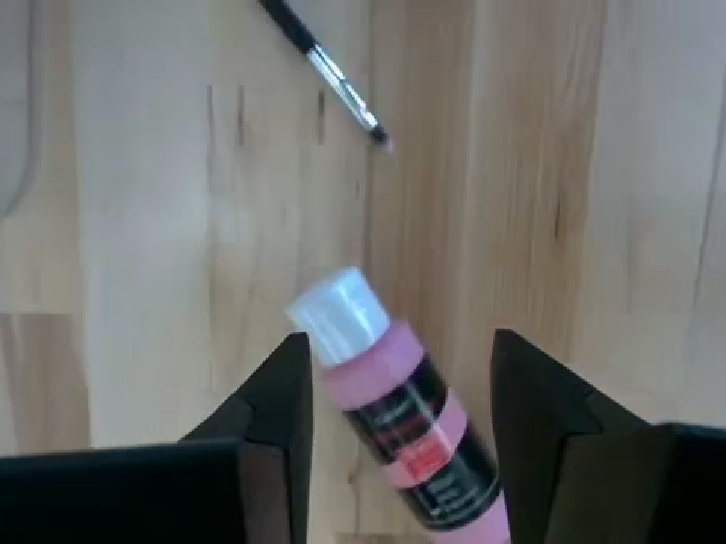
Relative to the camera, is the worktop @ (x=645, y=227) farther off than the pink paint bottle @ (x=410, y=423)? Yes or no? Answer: yes
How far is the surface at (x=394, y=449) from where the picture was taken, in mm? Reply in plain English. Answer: The surface at (x=394, y=449) has a depth from the camera of 152 millimeters.
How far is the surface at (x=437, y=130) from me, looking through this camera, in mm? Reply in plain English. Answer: From the viewpoint of this photo, the surface at (x=437, y=130) is 168 millimeters away.
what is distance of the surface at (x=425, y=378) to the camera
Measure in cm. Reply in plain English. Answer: Seen from the camera, the surface at (x=425, y=378) lies at a depth of 15 centimeters.
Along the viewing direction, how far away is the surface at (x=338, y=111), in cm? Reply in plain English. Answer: The surface at (x=338, y=111) sits 17 centimeters from the camera.
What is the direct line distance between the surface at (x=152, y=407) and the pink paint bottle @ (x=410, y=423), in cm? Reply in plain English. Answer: A string stretched from the surface at (x=152, y=407) to the pink paint bottle @ (x=410, y=423) would measure 10 centimeters.
